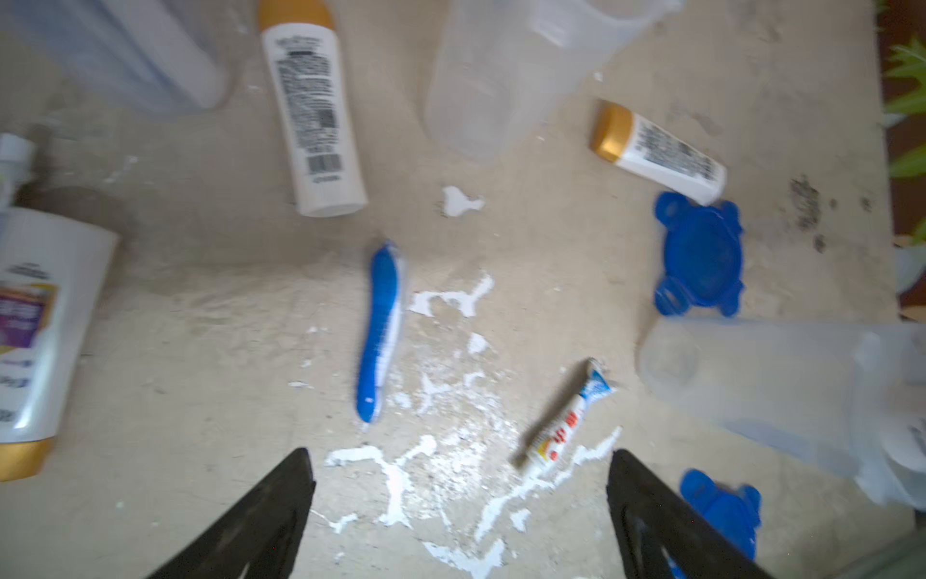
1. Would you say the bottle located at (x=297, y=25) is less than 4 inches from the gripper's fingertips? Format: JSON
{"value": false}
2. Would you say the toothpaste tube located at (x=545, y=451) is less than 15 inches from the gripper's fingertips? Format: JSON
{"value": true}
